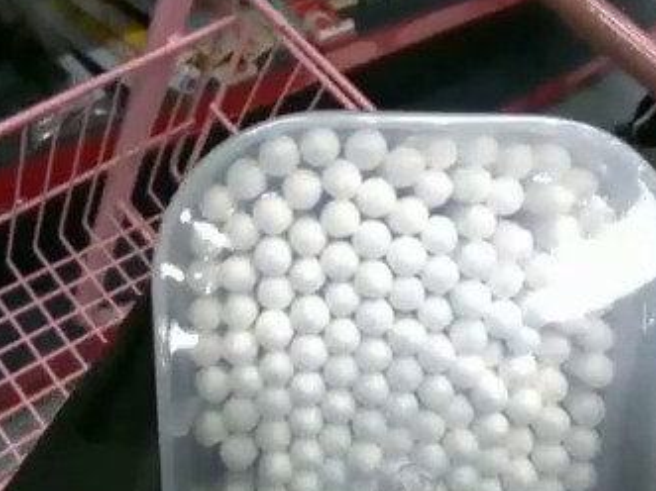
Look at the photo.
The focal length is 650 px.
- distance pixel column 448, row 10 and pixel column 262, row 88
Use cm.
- Roughly 37.8 cm.
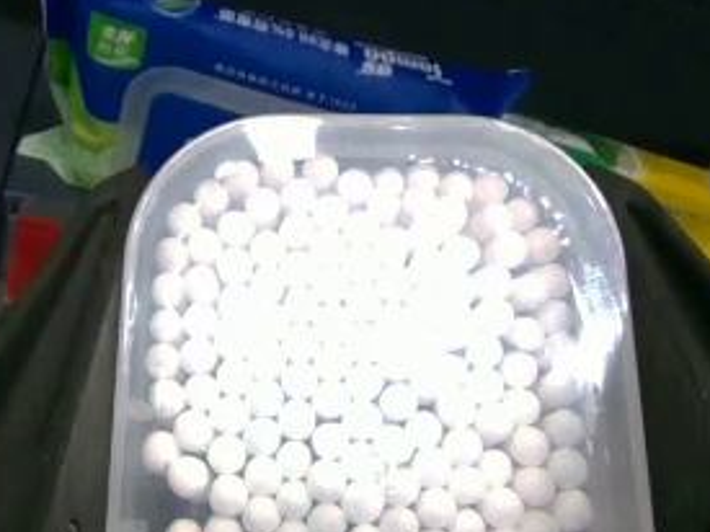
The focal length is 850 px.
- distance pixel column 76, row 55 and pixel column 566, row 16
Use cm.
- Roughly 45.6 cm.
